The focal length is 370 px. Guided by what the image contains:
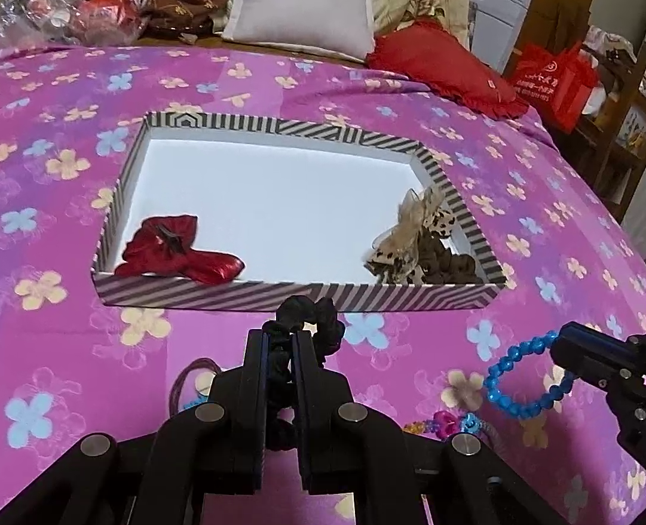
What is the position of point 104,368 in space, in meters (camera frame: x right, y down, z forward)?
(-0.136, 0.069, 0.196)

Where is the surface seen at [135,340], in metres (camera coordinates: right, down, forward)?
(-0.123, 0.052, 0.217)

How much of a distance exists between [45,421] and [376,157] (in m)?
0.429

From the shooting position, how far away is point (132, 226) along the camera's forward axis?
27.3cm

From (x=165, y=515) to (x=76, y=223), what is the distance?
0.293 metres

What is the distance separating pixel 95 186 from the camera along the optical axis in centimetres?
29.6

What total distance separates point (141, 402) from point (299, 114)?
0.417m

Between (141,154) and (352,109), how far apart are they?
0.343 m

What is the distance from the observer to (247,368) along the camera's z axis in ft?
0.318

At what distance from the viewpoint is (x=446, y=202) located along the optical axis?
15.28 inches

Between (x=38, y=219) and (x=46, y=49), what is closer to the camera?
(x=38, y=219)

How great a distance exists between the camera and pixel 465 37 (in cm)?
95.4

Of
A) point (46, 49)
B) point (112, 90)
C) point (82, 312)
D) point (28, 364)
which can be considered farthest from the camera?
point (46, 49)

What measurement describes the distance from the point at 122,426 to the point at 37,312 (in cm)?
10.8

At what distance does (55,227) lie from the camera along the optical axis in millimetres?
253

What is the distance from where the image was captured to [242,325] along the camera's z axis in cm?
24.8

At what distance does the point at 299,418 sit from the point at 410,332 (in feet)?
0.705

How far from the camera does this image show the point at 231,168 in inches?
14.12

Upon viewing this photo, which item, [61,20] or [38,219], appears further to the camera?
[61,20]

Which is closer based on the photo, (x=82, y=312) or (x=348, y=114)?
(x=82, y=312)

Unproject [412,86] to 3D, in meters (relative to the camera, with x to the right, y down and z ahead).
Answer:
(0.192, -0.359, 0.684)

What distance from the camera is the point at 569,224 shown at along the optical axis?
50.7 centimetres

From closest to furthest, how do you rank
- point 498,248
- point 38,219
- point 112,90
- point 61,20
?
point 38,219, point 498,248, point 112,90, point 61,20
